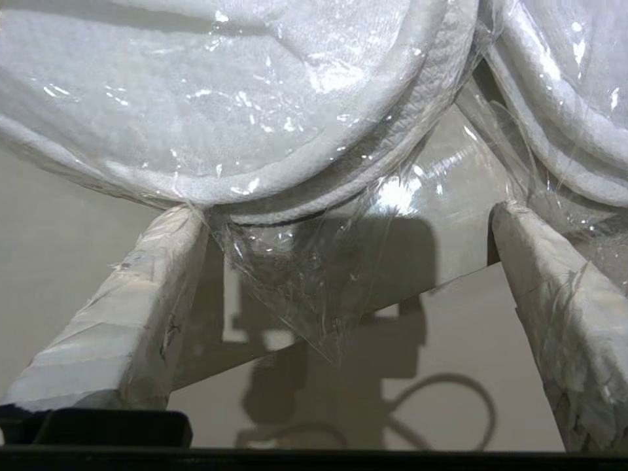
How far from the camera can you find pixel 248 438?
0.336m

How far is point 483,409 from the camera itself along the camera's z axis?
31.2 centimetres

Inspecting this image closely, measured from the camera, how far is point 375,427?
0.323 meters

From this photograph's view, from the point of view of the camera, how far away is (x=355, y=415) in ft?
1.068

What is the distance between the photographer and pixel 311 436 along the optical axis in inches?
12.98

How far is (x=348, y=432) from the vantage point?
0.326m

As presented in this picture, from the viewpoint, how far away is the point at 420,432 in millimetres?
318
